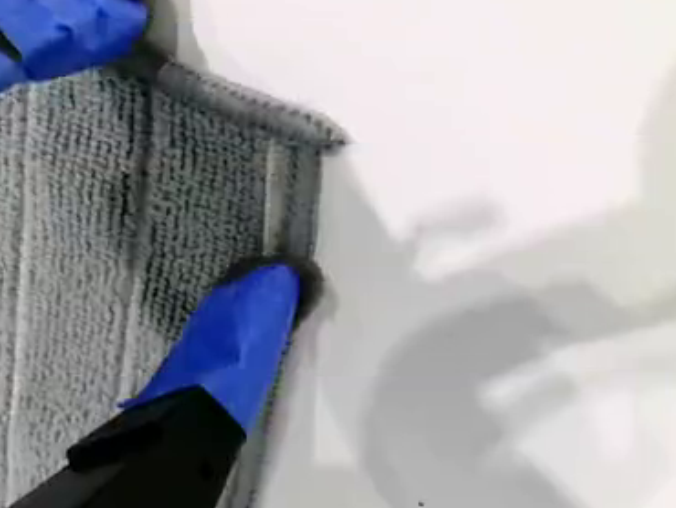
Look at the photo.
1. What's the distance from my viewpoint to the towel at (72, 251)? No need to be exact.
about 178 mm
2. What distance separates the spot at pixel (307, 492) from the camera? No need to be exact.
about 181 mm
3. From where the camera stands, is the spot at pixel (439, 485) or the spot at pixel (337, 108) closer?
the spot at pixel (337, 108)
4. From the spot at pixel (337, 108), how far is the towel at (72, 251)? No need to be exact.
about 71 mm
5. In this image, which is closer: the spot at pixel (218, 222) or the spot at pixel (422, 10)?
the spot at pixel (422, 10)
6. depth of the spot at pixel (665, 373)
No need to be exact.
about 139 mm
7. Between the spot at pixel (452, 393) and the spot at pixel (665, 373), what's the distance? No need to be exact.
about 38 mm
